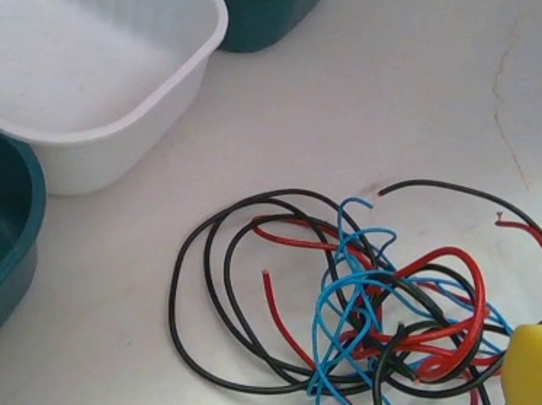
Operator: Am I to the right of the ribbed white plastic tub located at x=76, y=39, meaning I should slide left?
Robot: Yes.
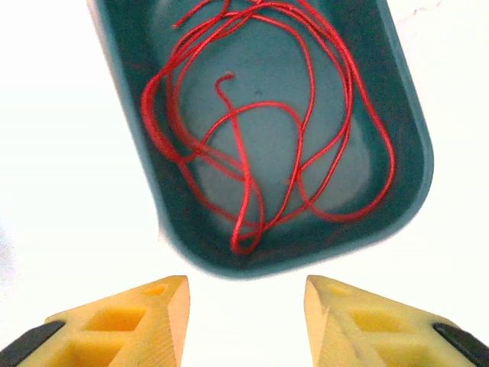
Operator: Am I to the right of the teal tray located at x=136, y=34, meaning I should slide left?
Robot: Yes.
